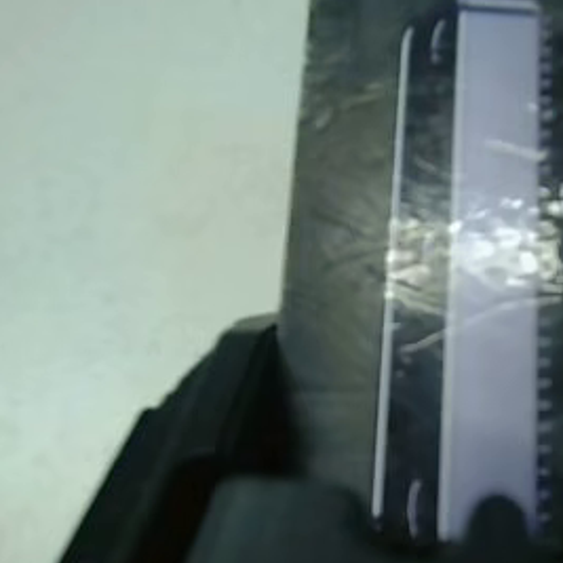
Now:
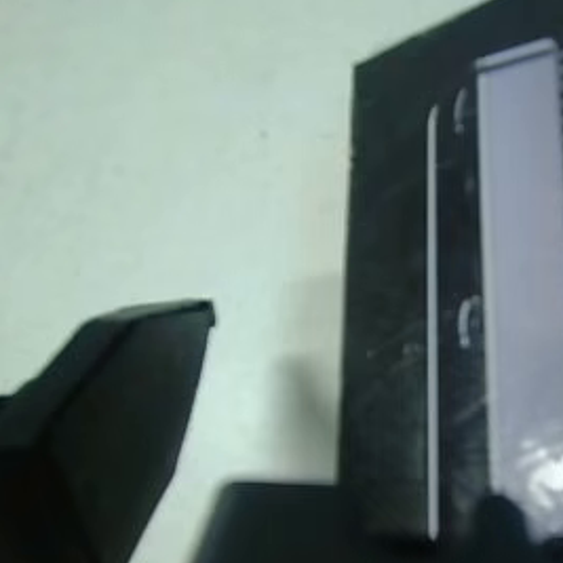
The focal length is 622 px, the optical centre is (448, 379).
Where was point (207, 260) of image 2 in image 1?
[147, 99]
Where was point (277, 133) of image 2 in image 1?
[244, 25]
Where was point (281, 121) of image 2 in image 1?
[251, 18]
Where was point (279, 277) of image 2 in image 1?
[219, 133]
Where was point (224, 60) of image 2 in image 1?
out of view
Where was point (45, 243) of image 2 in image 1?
out of view
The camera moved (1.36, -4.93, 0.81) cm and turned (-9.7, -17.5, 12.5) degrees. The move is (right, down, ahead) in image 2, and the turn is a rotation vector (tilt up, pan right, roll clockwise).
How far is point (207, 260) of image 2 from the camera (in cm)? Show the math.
Match in image 1: (147, 99)
Lens distortion: small
Without the rotation = (147, 99) rotated by (9.7, 17.5, -12.5) degrees = (280, 54)
Parallax in y = 54 - 260 = -206 px
Pixels from centre = 54 - 379 = -325 px
Depth = (focal length · move down - pixels from centre · move ahead) / parallax = (622 · (-4.93) - (-325) · 0.81) / (-206) = (-3066.46 - (-263.25)) / (-206) = -2803.21 / (-206) = 13.6 cm
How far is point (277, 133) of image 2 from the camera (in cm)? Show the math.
Match in image 1: (244, 25)
Lens distortion: small
Without the rotation = (244, 25) rotated by (9.7, 17.5, -12.5) degrees = (344, -60)
Parallax in y = -60 - 133 = -193 px
Pixels from centre = -60 - 379 = -439 px
Depth = (focal length · move down - pixels from centre · move ahead) / parallax = (622 · (-4.93) - (-439) · 0.81) / (-193) = (-3066.46 - (-355.59)) / (-193) = -2710.87 / (-193) = 14.0 cm
